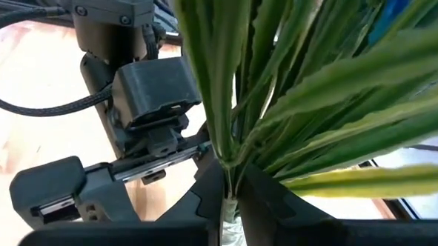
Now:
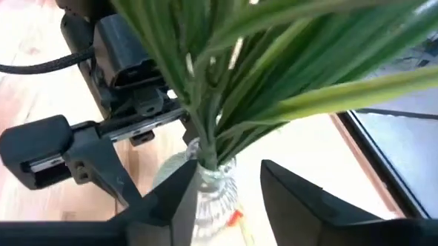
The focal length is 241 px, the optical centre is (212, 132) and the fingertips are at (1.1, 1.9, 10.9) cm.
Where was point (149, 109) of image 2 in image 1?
[163, 150]
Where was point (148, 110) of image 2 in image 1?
[162, 150]
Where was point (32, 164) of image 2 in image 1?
[42, 206]
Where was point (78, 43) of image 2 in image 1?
[96, 82]
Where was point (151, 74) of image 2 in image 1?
[167, 115]
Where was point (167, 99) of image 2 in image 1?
[181, 139]
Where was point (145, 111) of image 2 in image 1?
[159, 152]
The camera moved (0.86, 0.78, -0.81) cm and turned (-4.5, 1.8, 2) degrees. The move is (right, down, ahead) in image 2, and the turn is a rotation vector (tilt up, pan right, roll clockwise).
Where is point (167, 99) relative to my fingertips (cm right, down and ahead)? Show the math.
Same point in image 1: (181, 139)
Lens distortion: too large to triangulate
Depth ≈ 20.5 cm
Right of the camera = (x - centre x) * depth / focal length = (167 - 212) * 20.5 / 241 = -3.8 cm
Down from the camera = (y - centre y) * depth / focal length = (99 - 132) * 20.5 / 241 = -2.8 cm
From the fingertips = (right, down, depth) - fingertips = (-3.8, -2.8, 20.5) - (1.1, 1.9, 10.9) = (-4.9, -4.7, 9.6) cm
Between the fingers? no
